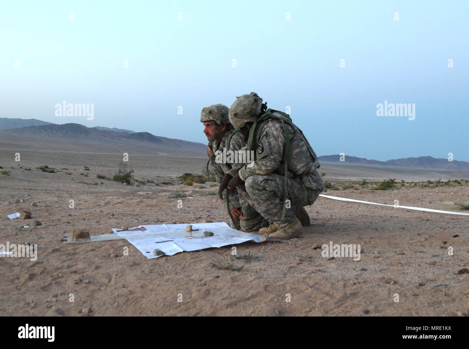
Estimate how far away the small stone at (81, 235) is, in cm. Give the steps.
Opposite edges: (70, 235), (90, 235)
Actual span ≈ 20.9 cm
Span in pixels = 90 − 70 = 20 px
Focal length ≈ 370 px
Depth = focal length × actual span / span in pixels = 370 × 20.9 / 20 = 386.6 cm
